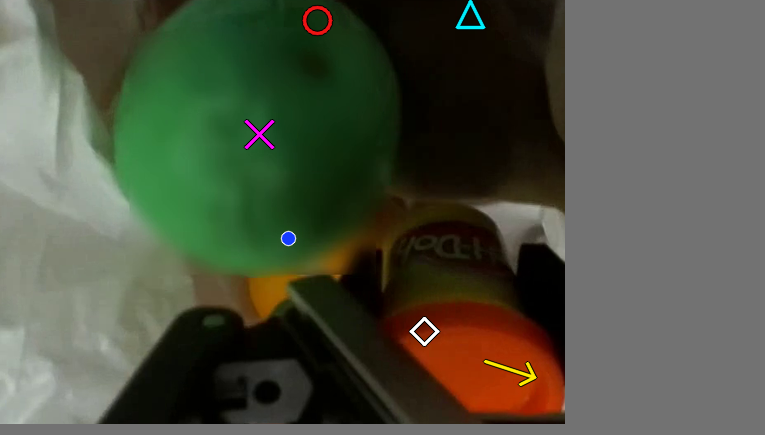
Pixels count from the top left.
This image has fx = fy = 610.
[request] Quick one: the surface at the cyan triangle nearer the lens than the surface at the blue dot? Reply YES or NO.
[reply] NO
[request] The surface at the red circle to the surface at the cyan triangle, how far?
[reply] about 5.7 cm
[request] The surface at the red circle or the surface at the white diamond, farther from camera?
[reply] the surface at the red circle
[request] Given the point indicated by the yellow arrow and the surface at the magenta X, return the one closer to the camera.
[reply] the point indicated by the yellow arrow
